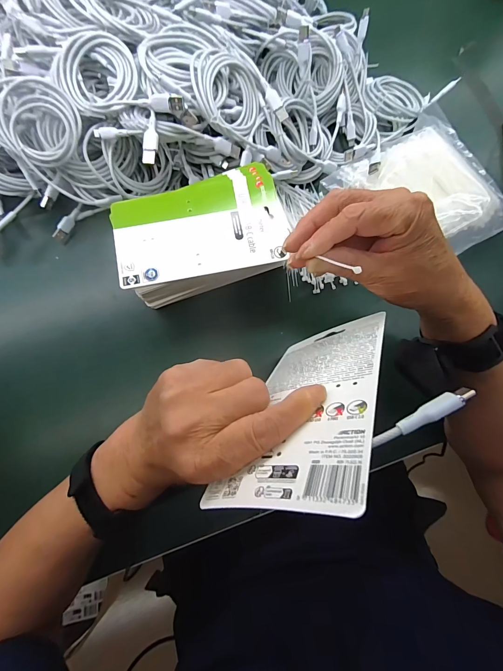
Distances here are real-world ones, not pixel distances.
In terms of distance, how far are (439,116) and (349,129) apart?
123 millimetres

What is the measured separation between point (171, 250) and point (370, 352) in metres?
0.225

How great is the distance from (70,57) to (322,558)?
0.727 m

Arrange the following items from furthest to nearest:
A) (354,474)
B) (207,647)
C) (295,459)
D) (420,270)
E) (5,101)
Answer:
(207,647) → (5,101) → (420,270) → (295,459) → (354,474)

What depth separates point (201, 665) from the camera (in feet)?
1.354

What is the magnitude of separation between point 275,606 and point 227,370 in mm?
471

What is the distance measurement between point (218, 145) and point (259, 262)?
0.462ft

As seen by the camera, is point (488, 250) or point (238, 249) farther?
point (488, 250)

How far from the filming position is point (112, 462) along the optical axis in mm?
235

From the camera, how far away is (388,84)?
0.430 m

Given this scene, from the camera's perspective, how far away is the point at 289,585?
482 mm

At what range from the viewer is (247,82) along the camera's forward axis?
350mm

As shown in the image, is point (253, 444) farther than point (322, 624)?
No

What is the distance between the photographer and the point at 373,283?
9.50 inches

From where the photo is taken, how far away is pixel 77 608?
662 millimetres

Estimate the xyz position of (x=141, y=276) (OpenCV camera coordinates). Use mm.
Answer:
(-114, -62, 321)

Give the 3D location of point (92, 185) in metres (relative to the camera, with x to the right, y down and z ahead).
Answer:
(-0.186, -0.175, 0.362)

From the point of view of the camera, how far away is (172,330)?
395mm

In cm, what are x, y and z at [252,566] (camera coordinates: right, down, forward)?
(0.2, 36.7, 49.0)

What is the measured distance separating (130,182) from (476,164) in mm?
455

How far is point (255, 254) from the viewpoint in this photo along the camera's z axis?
12.92 inches

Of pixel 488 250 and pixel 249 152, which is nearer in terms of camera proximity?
pixel 249 152

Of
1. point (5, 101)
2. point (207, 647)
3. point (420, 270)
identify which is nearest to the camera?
point (420, 270)
